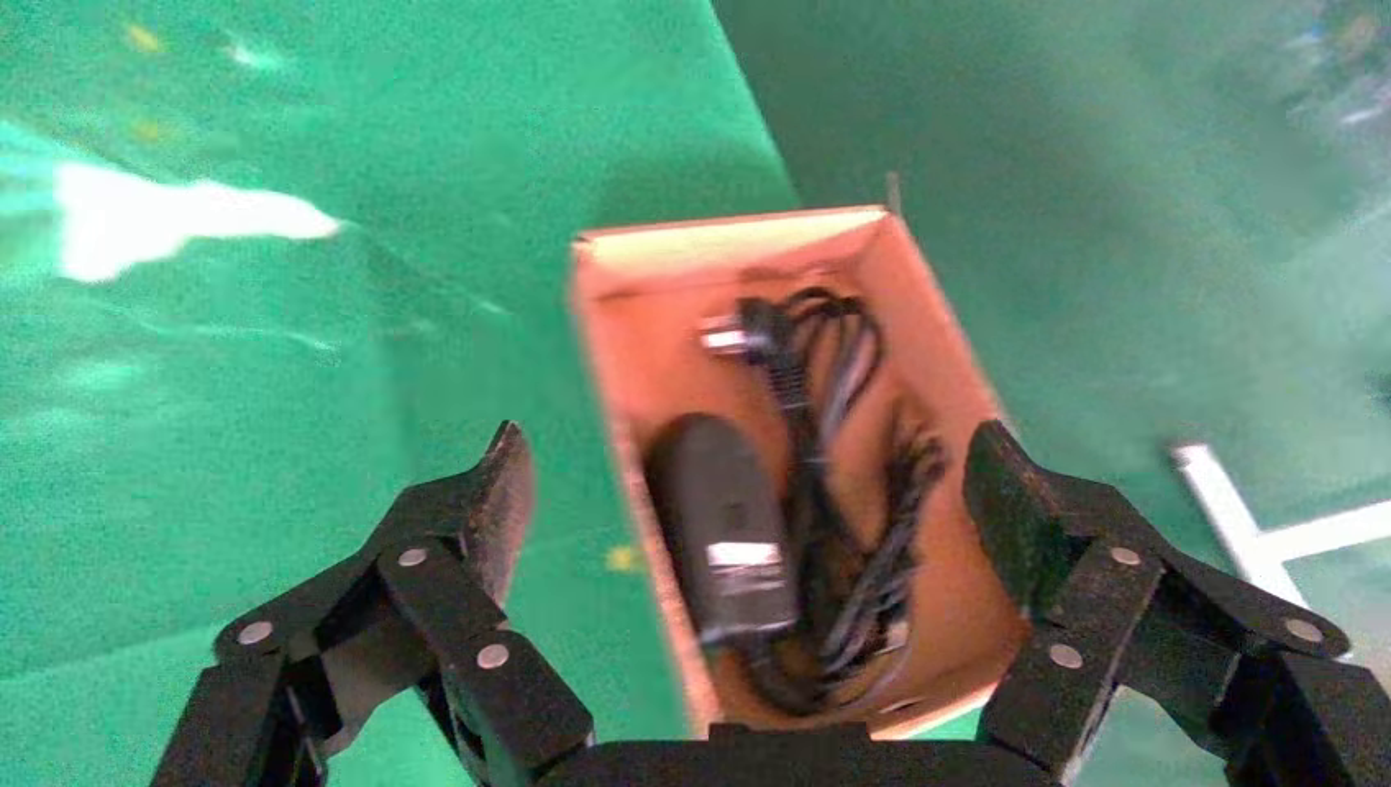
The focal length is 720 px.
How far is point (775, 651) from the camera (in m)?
0.313
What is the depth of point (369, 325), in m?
0.335
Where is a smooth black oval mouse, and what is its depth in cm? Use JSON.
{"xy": [724, 525], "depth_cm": 31.9}
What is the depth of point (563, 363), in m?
0.357
